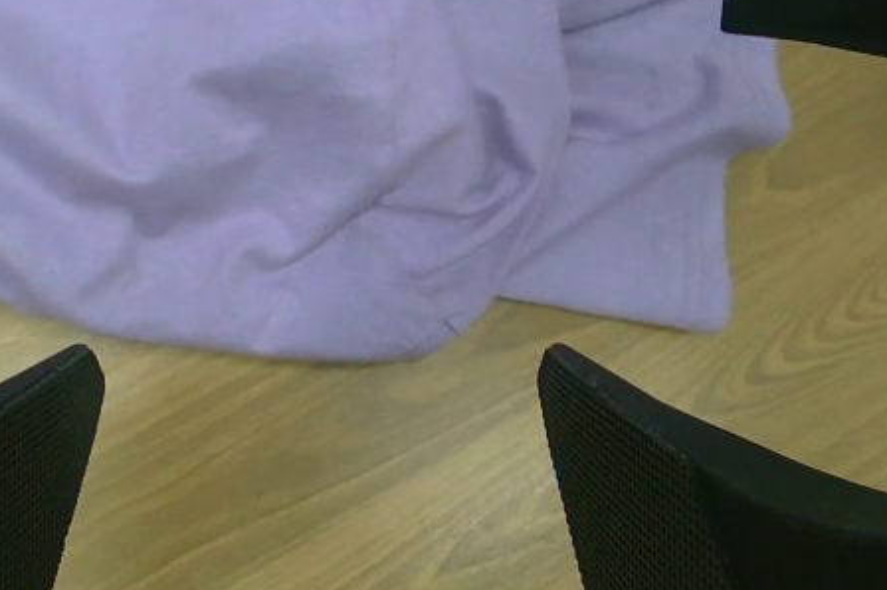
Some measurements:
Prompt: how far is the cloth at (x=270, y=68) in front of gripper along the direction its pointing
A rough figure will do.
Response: About 13 centimeters

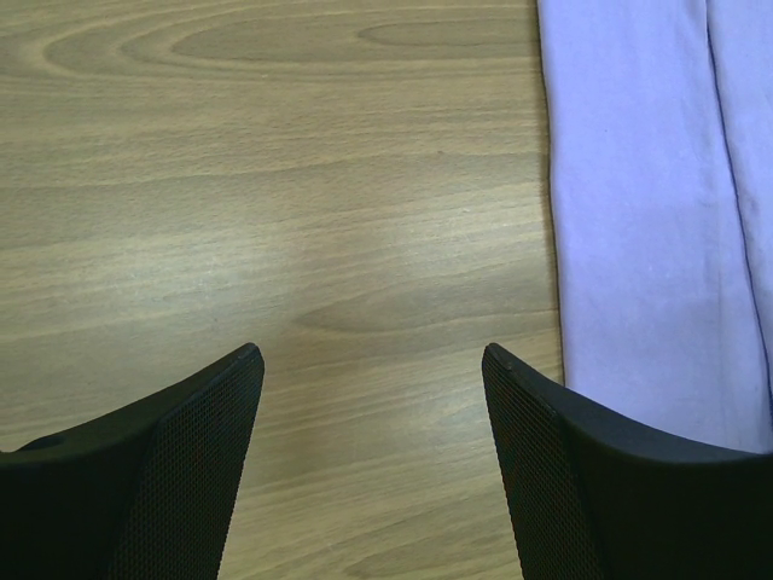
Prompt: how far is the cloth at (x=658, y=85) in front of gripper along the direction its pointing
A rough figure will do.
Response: About 20 centimeters

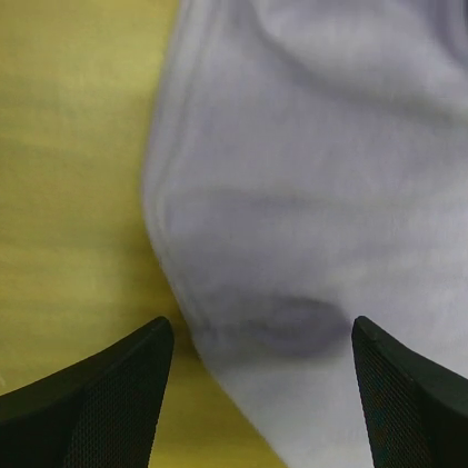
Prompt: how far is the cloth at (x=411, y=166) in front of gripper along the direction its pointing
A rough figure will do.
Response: About 4 centimeters

